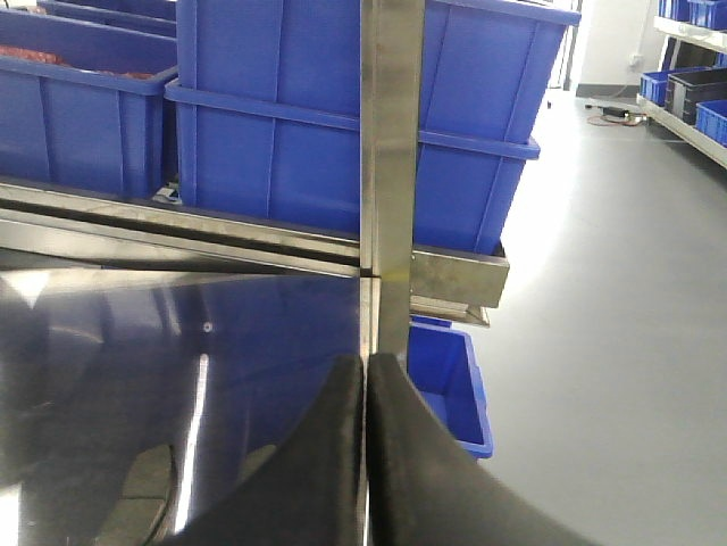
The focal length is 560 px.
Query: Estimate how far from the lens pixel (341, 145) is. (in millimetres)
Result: 704 mm
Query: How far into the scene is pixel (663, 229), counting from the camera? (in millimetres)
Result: 2800 mm
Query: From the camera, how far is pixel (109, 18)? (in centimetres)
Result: 107.6 cm
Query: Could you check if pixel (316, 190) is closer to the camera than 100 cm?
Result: yes
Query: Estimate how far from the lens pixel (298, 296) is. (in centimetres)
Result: 63.8 cm
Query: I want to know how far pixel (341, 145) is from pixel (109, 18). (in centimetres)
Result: 66.6 cm
